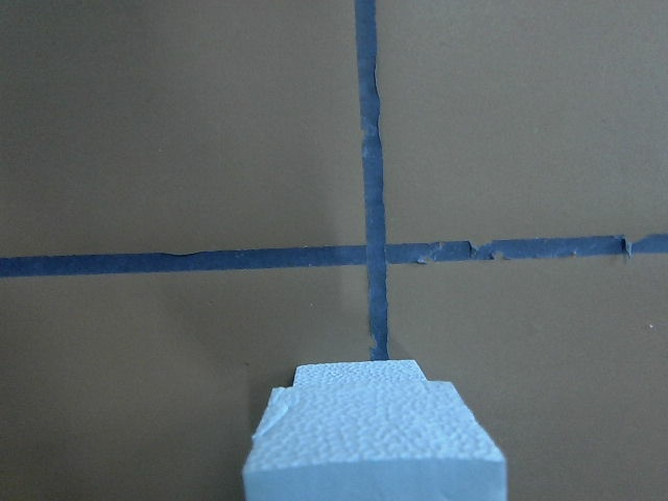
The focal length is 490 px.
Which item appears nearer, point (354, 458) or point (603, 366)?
point (354, 458)

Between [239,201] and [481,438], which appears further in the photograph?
[239,201]

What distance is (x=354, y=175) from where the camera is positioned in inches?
9.45

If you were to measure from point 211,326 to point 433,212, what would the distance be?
12.5 cm

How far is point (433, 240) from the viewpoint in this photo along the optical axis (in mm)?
243

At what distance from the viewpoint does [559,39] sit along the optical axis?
0.784ft

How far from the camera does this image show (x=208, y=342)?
24.3cm

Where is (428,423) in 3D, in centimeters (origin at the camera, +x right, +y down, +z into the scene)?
(2.7, 4.8, 13.8)

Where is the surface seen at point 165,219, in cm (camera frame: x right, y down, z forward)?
(-8.3, -1.7, 23.9)

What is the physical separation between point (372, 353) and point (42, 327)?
0.541 ft

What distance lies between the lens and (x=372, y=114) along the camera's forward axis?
238mm

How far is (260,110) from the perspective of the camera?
0.778 ft

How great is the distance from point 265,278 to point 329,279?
0.03 meters

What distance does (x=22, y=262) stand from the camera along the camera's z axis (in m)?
0.24

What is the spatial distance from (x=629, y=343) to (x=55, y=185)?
299mm

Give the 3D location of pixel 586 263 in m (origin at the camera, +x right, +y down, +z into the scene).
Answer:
(0.128, 0.005, 0.246)

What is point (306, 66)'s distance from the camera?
23.6 centimetres

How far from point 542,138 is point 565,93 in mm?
25

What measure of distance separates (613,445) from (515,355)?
72mm

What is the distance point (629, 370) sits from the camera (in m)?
0.25
